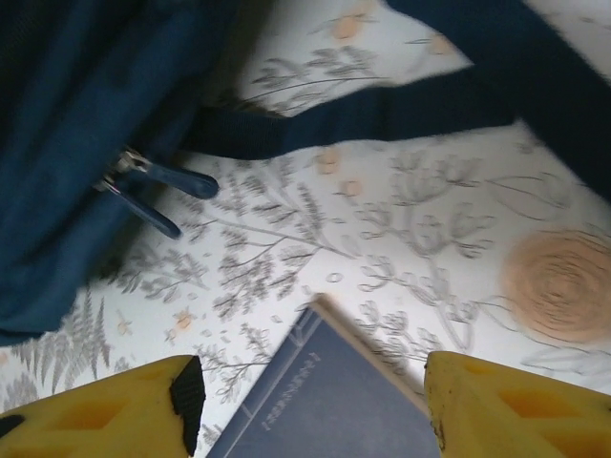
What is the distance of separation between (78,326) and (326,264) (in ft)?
0.727

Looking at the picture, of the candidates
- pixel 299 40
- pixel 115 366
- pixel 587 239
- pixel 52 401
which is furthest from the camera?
pixel 115 366

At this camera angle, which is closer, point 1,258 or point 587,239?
point 587,239

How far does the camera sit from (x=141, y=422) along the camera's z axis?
63mm

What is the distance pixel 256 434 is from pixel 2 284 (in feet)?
0.443

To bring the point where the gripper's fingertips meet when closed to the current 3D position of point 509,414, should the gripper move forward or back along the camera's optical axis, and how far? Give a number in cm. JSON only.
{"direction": "back", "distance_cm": 3.2}

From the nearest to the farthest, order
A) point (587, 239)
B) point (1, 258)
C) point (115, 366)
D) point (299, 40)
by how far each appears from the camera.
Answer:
point (587, 239)
point (1, 258)
point (299, 40)
point (115, 366)

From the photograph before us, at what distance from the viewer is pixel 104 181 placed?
0.151 meters

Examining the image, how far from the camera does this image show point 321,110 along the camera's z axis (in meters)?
0.177

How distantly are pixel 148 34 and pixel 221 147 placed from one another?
7.8cm

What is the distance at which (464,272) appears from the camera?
144mm

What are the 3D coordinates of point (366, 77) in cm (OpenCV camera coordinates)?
(2.6, -6.8, 16.7)

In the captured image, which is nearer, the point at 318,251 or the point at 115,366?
the point at 318,251

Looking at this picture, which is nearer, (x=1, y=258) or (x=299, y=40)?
(x=1, y=258)

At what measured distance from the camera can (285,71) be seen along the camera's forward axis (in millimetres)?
190

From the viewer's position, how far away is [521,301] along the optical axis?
0.438ft

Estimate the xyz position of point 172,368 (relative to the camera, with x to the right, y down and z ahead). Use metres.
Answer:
(-0.030, 0.031, 0.081)

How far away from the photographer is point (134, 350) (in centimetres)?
24.7

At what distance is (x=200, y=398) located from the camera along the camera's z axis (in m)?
0.093

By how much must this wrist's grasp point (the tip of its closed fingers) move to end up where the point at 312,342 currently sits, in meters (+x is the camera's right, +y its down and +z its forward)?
(0.001, 0.016, 0.075)

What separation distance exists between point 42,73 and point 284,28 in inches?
4.50

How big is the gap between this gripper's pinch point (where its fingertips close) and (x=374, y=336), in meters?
0.075

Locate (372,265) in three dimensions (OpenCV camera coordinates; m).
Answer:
(0.028, 0.016, 0.163)

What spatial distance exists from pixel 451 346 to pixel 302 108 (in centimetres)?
12.7

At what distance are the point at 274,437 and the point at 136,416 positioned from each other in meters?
0.134

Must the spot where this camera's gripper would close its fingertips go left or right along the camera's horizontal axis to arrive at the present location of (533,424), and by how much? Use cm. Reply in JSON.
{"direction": "right", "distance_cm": 3.5}

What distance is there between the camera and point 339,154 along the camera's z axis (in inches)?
6.82
